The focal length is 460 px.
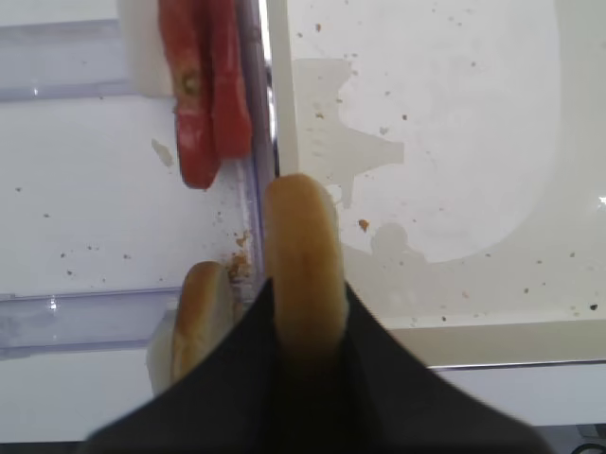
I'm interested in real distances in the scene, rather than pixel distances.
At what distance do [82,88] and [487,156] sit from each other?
0.20 metres

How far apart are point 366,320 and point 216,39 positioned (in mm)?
112

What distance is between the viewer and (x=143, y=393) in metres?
0.28

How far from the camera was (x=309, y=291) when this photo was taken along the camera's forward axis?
0.09 m

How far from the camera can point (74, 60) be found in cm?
22.5

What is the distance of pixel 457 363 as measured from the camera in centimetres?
23.9

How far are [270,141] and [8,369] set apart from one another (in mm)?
206

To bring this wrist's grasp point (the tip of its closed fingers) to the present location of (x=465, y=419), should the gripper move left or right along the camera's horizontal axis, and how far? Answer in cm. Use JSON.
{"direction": "right", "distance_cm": 1.9}

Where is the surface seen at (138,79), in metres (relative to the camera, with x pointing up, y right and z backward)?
(0.048, -0.064, -0.180)

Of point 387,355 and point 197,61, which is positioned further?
point 197,61

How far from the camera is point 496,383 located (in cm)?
27.0

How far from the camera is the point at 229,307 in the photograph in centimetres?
22.7

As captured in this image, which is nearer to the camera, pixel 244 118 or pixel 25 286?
pixel 244 118

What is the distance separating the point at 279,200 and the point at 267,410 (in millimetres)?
47

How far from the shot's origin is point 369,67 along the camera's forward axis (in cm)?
22.2

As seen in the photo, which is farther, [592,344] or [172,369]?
[592,344]

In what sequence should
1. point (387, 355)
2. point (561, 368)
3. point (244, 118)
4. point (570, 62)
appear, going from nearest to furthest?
point (387, 355), point (244, 118), point (570, 62), point (561, 368)

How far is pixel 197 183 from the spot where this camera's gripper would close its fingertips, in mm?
95

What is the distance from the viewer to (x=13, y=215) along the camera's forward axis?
0.25 m

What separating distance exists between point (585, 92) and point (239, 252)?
7.45 inches

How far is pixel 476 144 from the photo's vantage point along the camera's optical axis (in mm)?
231

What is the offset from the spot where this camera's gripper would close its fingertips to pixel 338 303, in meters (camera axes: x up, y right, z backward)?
(0.009, 0.006, 0.031)

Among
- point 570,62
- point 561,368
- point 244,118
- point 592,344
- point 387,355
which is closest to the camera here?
point 387,355

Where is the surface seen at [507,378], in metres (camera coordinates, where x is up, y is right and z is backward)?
(-0.100, 0.116, -0.269)

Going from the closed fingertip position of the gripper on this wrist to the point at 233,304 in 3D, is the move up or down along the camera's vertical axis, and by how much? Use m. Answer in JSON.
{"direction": "down", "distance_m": 0.024}

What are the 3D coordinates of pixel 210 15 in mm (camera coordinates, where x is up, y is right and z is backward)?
(65, -32, -159)

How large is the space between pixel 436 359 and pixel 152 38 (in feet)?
0.66
